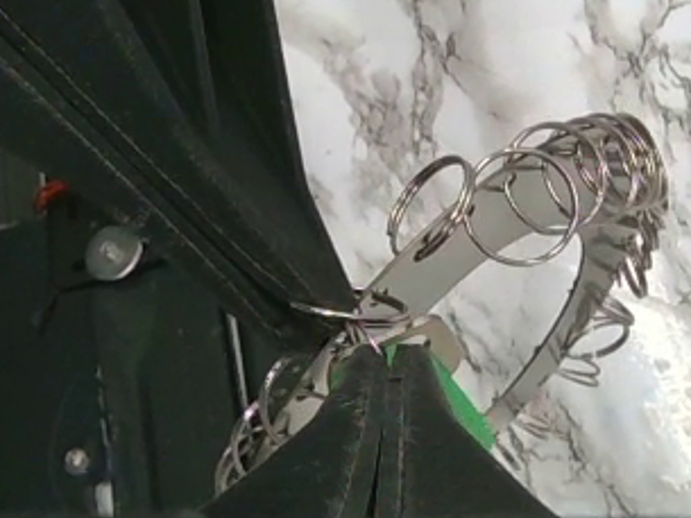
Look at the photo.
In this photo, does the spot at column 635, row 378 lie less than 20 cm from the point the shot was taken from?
no

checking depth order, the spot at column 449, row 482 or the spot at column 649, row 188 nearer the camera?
That's the spot at column 449, row 482.

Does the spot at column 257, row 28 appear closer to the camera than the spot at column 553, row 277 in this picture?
yes

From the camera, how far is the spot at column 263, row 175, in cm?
It's 15.8 cm away.

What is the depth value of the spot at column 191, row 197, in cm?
Approximately 13.9 cm.

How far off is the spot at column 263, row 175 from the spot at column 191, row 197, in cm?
The distance is about 2.2 cm.

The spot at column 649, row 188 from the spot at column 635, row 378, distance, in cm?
My estimate is 19.5 cm.

